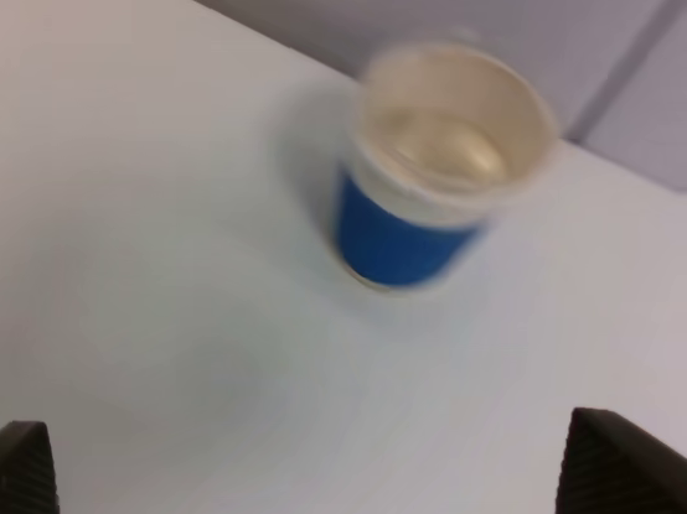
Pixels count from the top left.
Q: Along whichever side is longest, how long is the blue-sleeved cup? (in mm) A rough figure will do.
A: 92
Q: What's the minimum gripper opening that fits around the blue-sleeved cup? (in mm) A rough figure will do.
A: 60
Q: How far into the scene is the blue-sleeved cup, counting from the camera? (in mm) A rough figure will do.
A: 285
